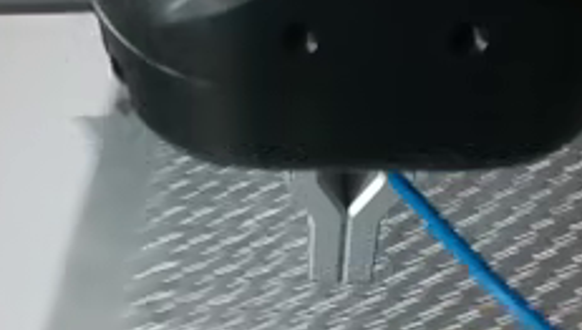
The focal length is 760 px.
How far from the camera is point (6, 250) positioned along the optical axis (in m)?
0.497

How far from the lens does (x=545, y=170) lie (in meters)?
0.449

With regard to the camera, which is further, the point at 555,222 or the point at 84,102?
the point at 84,102

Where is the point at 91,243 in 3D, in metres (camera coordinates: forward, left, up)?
(0.476, 0.124, -0.049)

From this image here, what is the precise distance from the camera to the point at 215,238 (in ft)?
1.512

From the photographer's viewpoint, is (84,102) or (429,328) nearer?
(429,328)

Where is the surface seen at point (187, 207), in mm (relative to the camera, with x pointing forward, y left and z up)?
(478, 65, -27)

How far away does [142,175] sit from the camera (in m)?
0.499

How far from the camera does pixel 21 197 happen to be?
0.522 metres

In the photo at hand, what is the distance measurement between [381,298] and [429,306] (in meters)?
0.026

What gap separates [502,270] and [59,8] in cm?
44.4

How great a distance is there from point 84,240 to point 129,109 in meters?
0.105

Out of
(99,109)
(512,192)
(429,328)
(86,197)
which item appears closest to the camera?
(429,328)

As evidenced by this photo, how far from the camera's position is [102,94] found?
0.574 metres

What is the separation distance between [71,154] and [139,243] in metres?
0.106

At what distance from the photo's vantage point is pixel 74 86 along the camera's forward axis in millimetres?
576

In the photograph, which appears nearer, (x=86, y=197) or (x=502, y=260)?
(x=502, y=260)

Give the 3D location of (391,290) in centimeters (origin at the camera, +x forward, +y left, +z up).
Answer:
(42.1, -5.6, -7.0)

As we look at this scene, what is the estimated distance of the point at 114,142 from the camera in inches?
20.48

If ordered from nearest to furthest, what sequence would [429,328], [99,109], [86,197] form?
[429,328]
[86,197]
[99,109]

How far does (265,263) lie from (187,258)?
0.160 ft

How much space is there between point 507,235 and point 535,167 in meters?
0.049

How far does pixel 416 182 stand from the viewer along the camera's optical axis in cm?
46.1
